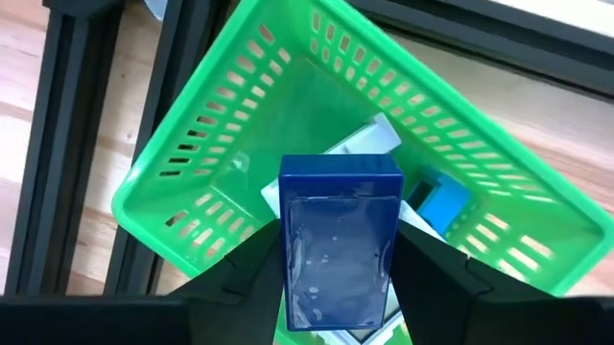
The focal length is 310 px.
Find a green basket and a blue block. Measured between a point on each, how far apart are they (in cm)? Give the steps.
Green basket: pixel (303, 70), depth ≈ 15.6 cm
Blue block: pixel (340, 188), depth ≈ 8.0 cm
Gap across the image ≈ 5.7 cm
Depth gap = 15.6 - 8.0 = 7.6 cm
Total distance = √(gap across the image² + depth gap²) = √(5.7² + 7.6²) = 9.5 cm
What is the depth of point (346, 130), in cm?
16.0
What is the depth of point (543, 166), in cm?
10.3
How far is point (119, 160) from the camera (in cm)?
17.4
